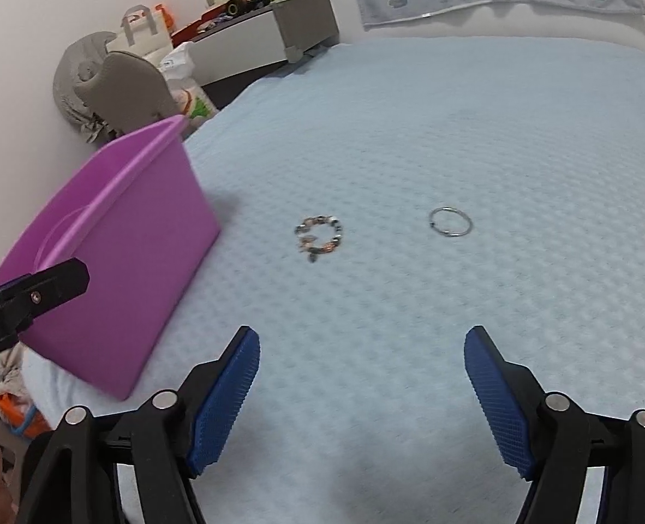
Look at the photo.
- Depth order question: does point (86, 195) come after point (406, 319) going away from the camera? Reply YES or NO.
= YES.
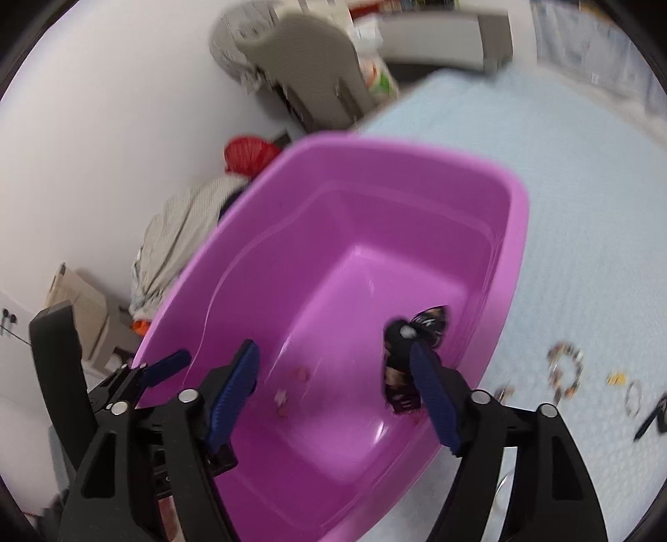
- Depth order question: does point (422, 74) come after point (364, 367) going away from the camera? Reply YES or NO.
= YES.
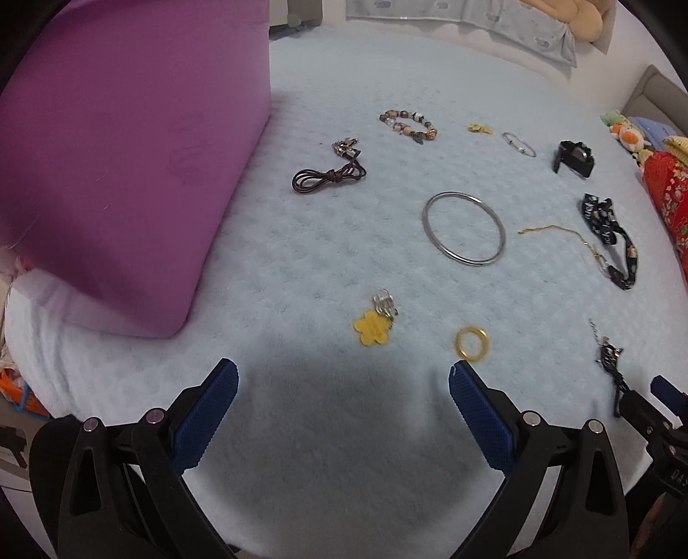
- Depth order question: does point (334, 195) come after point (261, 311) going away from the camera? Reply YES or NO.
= YES.
